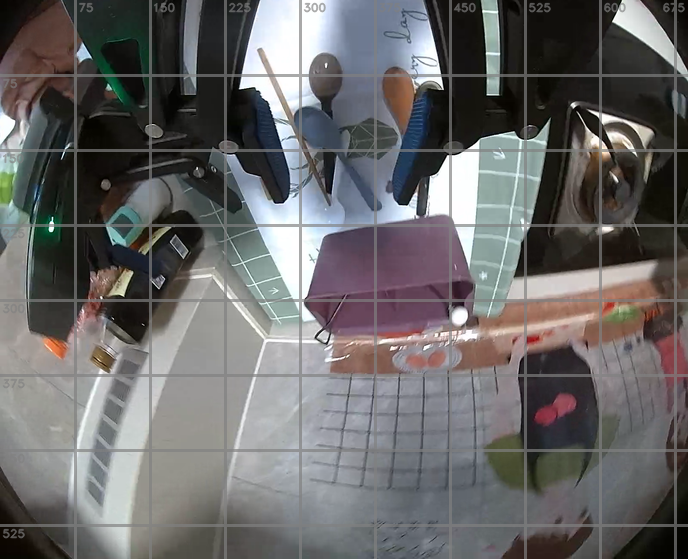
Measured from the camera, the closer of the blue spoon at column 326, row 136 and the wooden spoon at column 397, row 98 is the wooden spoon.
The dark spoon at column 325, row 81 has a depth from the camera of 8.5 in.
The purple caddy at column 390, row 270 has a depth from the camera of 11.1 in.
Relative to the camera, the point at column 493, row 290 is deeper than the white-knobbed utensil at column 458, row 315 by 3.8 in.
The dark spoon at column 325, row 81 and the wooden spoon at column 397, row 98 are 2.9 in apart.
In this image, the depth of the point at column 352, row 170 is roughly 11.5 in.
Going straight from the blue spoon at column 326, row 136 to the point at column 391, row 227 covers 5.5 in.
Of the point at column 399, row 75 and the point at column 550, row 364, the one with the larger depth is the point at column 550, row 364.
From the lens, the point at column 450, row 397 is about 13.9 in away.
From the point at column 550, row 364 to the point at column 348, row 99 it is 19.4 in.
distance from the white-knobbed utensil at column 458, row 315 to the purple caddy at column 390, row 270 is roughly 3.8 in
